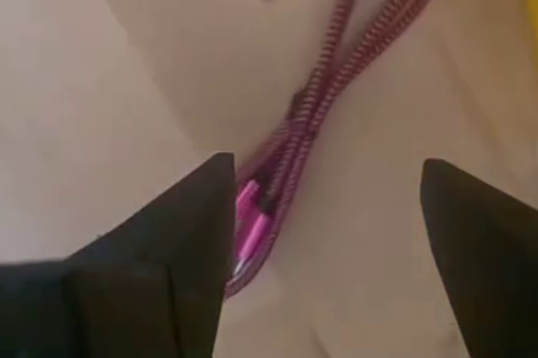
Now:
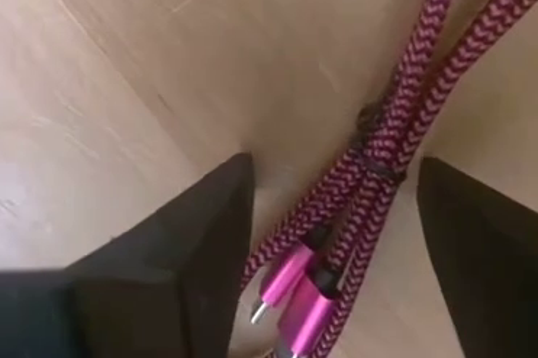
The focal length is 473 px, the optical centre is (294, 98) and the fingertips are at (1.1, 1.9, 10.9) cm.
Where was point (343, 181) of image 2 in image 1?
[278, 139]
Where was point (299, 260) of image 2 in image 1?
[249, 191]
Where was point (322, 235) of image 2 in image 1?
[264, 175]
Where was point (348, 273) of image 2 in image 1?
[280, 202]
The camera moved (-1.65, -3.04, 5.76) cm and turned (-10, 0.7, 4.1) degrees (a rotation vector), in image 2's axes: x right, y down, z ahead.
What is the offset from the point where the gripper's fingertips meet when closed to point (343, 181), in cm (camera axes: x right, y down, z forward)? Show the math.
Match in image 1: (278, 139)
Lens distortion: small
Corrected for the turn = (278, 139) rotated by (10, -0.7, -4.1) degrees = (272, 58)
Parallax in y = 58 - 181 = -123 px
Pixels from centre = 58 - 98 = -40 px
Depth = (focal length * move down - pixels from centre * move ahead) / parallax = (473 * (-3.04) - (-40) * 5.76) / (-123) = (-1437.92 - (-230.4)) / (-123) = -1207.52 / (-123) = 9.8 cm
Right of the camera = (x - centre x) * depth / focal length = (343 - 294) * 9.8 / 473 = 1.0 cm
Down from the camera = (y - centre y) * depth / focal length = (181 - 98) * 9.8 / 473 = 1.7 cm
Offset = (right, down, depth) - fingertips = (1.0, 1.7, 9.8) - (1.1, 1.9, 10.9) = (-0.1, -0.2, -1.1) cm
Between the fingers? yes
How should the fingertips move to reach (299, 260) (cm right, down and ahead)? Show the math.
Match in image 1: (249, 191)
Lens distortion: small
Corrected for the turn = (249, 191) rotated by (10, -0.7, -4.1) degrees = (248, 111)
Parallax in y = 111 - 260 = -149 px
Pixels from centre = 111 - 98 = 13 px
Depth = (focal length * move down - pixels from centre * move ahead) / parallax = (473 * (-3.04) - 13 * 5.76) / (-149) = (-1437.92 - 74.88) / (-149) = -1512.8 / (-149) = 10.2 cm
Right of the camera = (x - centre x) * depth / focal length = (299 - 294) * 10.2 / 473 = 0.1 cm
Down from the camera = (y - centre y) * depth / focal length = (260 - 98) * 10.2 / 473 = 3.5 cm
Offset = (right, down, depth) - fingertips = (0.1, 3.5, 10.2) - (1.1, 1.9, 10.9) = (-1.0, 1.6, -0.7) cm
Between the fingers? maybe
